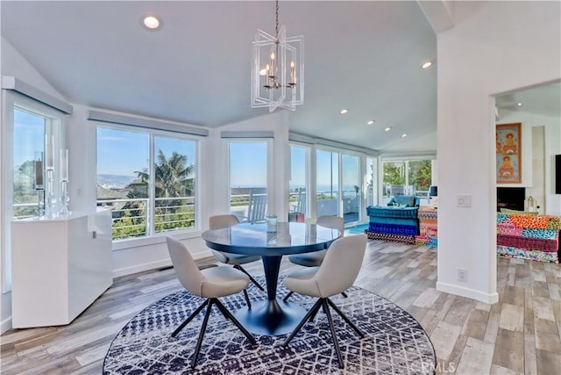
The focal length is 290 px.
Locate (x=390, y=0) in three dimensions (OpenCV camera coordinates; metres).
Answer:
(1.05, -1.79, 2.79)

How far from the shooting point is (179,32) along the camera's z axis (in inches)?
108

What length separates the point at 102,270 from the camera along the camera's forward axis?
320 centimetres

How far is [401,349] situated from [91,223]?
3.05 meters

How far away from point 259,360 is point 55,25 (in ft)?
10.2

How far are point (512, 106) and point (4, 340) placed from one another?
8.69 meters

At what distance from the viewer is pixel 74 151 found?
3.53m

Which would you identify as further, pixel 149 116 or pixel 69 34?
pixel 149 116

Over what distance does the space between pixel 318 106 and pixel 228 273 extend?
3.53 metres

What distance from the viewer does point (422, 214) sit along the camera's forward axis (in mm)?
5574

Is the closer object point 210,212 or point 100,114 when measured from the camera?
point 100,114

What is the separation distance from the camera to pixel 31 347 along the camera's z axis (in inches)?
85.7

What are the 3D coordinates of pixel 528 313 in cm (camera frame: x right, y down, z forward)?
(225, 114, 265)

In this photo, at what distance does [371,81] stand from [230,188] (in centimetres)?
283

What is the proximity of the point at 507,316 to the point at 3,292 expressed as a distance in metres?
4.34

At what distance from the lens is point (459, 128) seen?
10.2ft

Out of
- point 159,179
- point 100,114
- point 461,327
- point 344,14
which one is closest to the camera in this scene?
point 461,327

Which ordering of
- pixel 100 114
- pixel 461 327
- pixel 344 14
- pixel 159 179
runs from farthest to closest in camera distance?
pixel 159 179 > pixel 100 114 > pixel 344 14 > pixel 461 327

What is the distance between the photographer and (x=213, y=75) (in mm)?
3486

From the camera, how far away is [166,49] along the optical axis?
115 inches

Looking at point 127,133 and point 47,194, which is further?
point 127,133

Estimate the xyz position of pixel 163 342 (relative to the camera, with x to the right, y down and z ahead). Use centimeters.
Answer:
(-88, 117, 219)

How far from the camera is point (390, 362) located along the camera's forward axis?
75.8 inches
